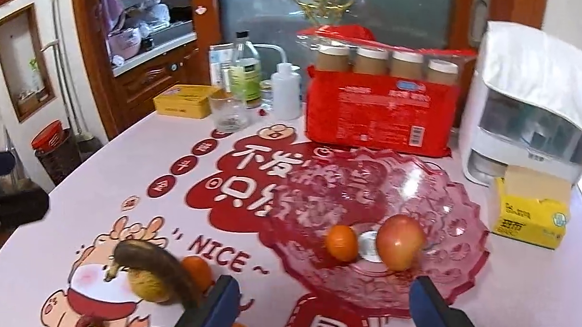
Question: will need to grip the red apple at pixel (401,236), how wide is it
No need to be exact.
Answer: about 52 millimetres

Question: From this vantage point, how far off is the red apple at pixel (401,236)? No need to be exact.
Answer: about 323 millimetres

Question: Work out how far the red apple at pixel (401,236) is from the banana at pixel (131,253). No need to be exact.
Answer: about 301 millimetres

